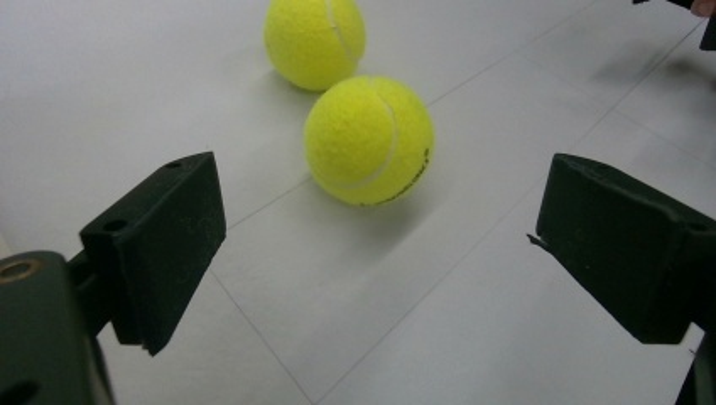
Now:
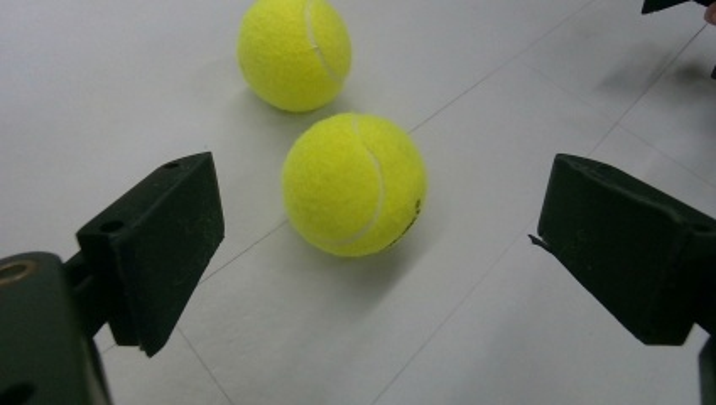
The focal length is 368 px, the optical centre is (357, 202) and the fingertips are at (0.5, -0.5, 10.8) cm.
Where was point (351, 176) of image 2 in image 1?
[368, 120]
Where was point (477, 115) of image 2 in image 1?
[480, 98]
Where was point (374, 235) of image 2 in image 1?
[387, 176]
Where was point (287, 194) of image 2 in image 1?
[310, 143]
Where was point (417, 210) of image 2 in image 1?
[426, 159]
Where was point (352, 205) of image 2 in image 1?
[368, 146]
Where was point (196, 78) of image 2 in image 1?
[224, 63]
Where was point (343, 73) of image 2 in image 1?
[358, 53]
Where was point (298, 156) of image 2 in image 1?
[320, 108]
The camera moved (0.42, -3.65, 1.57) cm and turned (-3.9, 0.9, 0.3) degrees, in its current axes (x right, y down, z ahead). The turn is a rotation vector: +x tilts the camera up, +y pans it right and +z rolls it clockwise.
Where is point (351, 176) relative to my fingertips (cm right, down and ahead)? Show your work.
In image 1: (368, 120)
Lens distortion: small
Without the rotation = (368, 120) rotated by (3.9, -0.9, -0.3) degrees = (362, 93)
Parallax in y = 93 - 176 = -83 px
Pixels from centre = 93 - 202 = -109 px
Depth = (focal length × move down - pixels from centre × move ahead) / parallax = (368 × (-3.65) - (-109) × 1.57) / (-83) = (-1343.2 - (-171.13)) / (-83) = -1172.07 / (-83) = 14.1 cm
Right of the camera = (x - centre x) × depth / focal length = (351 - 357) × 14.1 / 368 = -0.2 cm
Down from the camera = (y - centre y) × depth / focal length = (176 - 202) × 14.1 / 368 = -1.0 cm
Offset = (right, down, depth) - fingertips = (-0.2, -1.0, 14.1) - (0.5, -0.5, 10.8) = (-0.7, -0.5, 3.3) cm
Between the fingers? no
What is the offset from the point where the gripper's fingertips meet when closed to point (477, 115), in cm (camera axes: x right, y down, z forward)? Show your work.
In image 1: (480, 98)
Lens distortion: small
Without the rotation = (480, 98) rotated by (3.9, -0.9, -0.3) degrees = (476, 70)
Parallax in y = 70 - 115 = -45 px
Pixels from centre = 70 - 202 = -132 px
Depth = (focal length × move down - pixels from centre × move ahead) / parallax = (368 × (-3.65) - (-132) × 1.57) / (-45) = (-1343.2 - (-207.24)) / (-45) = -1135.96 / (-45) = 25.2 cm
Right of the camera = (x - centre x) × depth / focal length = (477 - 357) × 25.2 / 368 = 8.2 cm
Down from the camera = (y - centre y) × depth / focal length = (115 - 202) × 25.2 / 368 = -6.0 cm
Offset = (right, down, depth) - fingertips = (8.2, -6.0, 25.2) - (0.5, -0.5, 10.8) = (7.7, -5.5, 14.4) cm
Between the fingers? no
